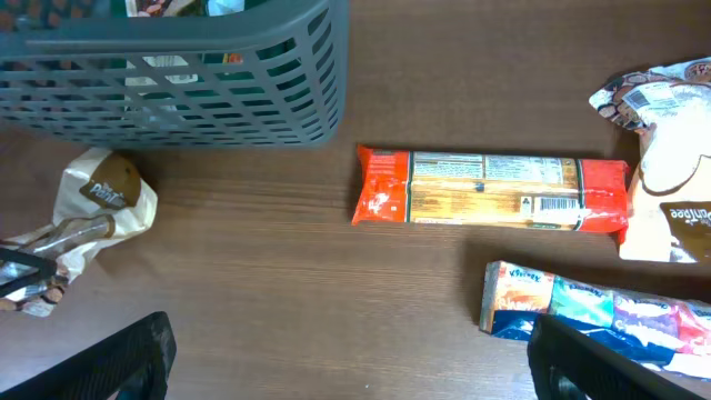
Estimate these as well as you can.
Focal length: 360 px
Q1. Relative to the multicoloured tissue pack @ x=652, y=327, is a leftward gripper move in the camera view a move away from or toward it?
A1. Away from.

Q2. A vertical line starts at the photo's centre and slides sideways. To reach a side edge without ever crossing the multicoloured tissue pack, which way should it slide, left or right?
A2. Left.

